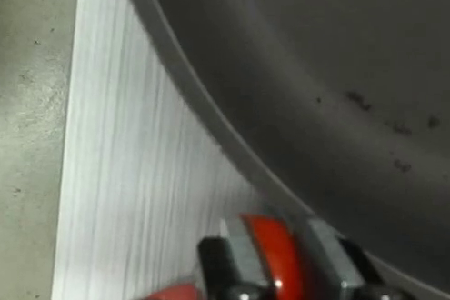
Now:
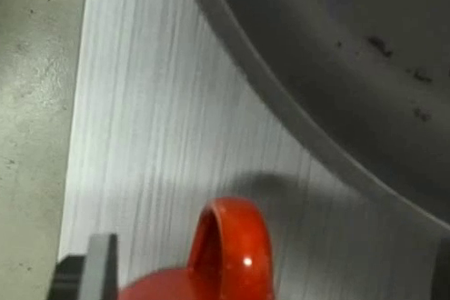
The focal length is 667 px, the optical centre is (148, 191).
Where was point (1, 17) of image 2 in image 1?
[5, 49]
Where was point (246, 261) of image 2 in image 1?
moved
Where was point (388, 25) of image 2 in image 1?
[366, 80]
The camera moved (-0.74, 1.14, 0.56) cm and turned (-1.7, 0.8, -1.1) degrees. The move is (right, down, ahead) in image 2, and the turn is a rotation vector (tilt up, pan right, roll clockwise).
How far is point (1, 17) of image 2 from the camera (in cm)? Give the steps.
Same point in image 1: (5, 49)
Lens distortion: small
With the camera's turn undone = (5, 49) rotated by (1.7, -0.8, 1.1) degrees = (-3, 25)
Parallax in y = 25 − 17 = 8 px, too small to triangulate
Estimated depth ≈ 105.7 cm
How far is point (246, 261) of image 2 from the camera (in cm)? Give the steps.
Same point in image 1: it moved, so can't triangulate
Estimated depth ≈ 16.8 cm
